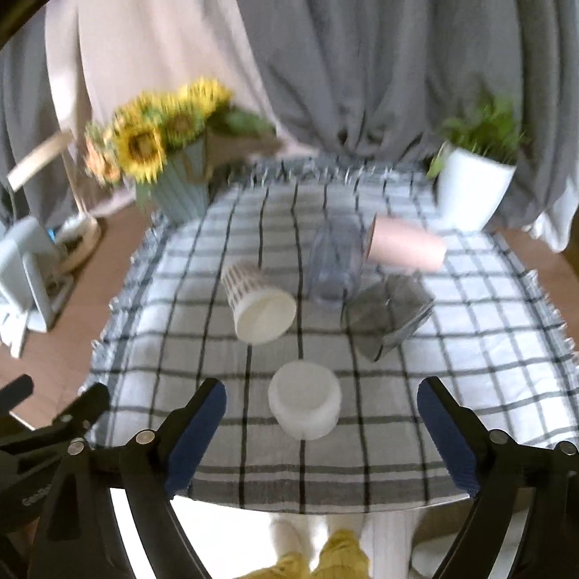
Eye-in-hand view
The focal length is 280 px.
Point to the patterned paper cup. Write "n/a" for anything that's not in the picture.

258,303

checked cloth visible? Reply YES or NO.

YES

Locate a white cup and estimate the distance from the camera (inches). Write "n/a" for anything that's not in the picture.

305,406, 8.4 inches

